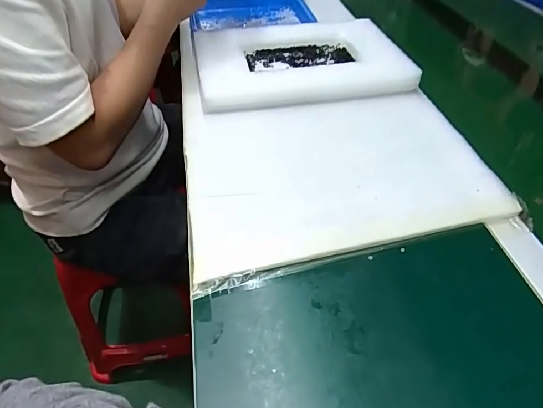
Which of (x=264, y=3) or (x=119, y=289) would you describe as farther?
(x=119, y=289)

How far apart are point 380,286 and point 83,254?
1.635ft

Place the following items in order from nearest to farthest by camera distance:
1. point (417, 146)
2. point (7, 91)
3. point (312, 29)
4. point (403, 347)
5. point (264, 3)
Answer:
point (403, 347) → point (7, 91) → point (417, 146) → point (312, 29) → point (264, 3)

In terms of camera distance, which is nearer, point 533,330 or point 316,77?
point 533,330

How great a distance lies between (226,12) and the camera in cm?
73.9

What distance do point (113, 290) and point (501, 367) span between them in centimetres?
111.8

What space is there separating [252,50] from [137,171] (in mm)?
268

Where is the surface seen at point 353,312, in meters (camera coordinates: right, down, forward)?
(0.069, 0.091, 0.338)

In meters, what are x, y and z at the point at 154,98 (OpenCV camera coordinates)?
(-0.236, -0.211, 0.809)

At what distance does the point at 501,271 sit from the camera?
371 millimetres

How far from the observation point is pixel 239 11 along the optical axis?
720 millimetres

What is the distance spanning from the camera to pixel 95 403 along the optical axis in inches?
10.13

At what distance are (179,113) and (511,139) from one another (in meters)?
0.76

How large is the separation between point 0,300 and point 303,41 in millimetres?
1283

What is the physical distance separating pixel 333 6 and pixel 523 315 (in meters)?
0.70

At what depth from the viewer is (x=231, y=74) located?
0.55 m

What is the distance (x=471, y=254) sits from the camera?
381 millimetres

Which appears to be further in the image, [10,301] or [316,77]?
[10,301]

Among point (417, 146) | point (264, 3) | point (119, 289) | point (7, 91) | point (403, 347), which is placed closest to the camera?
point (403, 347)

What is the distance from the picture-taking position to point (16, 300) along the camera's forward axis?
1.31 meters

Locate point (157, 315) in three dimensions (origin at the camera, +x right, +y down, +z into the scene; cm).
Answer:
(-35.4, 34.5, 124.4)

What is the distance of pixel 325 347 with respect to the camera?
12.43 inches

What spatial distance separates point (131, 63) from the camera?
55.8 cm
